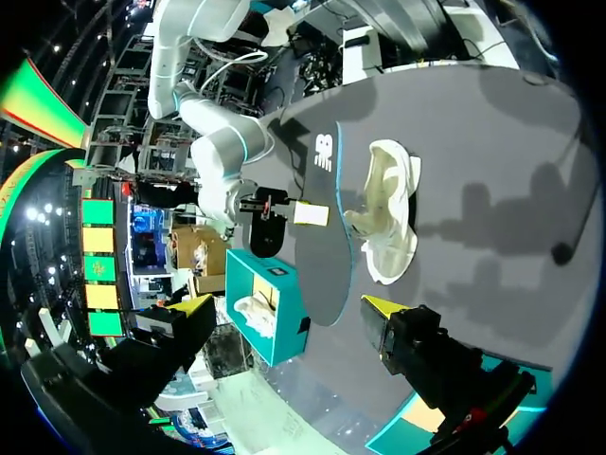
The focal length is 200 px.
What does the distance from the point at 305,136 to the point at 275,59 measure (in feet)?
8.704

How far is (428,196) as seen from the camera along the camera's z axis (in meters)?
0.344

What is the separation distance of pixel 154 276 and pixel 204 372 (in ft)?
10.471

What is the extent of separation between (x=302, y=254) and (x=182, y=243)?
3.002 m

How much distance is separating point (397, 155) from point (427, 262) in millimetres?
220

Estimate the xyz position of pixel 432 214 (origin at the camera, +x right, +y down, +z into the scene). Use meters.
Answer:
(0.276, -0.025, 0.339)

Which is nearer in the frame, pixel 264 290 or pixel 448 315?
pixel 448 315

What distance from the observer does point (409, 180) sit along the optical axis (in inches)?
13.54

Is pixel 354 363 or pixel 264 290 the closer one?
pixel 354 363

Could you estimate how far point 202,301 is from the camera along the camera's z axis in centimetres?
8.9

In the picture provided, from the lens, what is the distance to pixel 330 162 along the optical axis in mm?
230

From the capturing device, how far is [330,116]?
21.35 inches

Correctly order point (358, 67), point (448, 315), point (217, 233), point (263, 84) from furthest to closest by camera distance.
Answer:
point (217, 233) → point (263, 84) → point (358, 67) → point (448, 315)

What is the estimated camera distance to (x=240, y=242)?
98.3cm

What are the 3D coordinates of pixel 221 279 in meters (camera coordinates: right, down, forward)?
(-1.095, 0.762, 2.718)

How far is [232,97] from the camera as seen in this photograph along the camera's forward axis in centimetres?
206.7

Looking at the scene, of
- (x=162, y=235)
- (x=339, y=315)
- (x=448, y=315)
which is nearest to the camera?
(x=339, y=315)

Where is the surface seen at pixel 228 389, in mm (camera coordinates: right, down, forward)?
(-1558, 3742, 3304)

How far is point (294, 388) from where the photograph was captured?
178.3cm

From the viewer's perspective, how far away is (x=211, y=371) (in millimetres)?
2009

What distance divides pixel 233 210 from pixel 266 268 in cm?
31.0

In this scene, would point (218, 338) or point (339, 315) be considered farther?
point (218, 338)

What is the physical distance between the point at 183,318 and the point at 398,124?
0.510 m
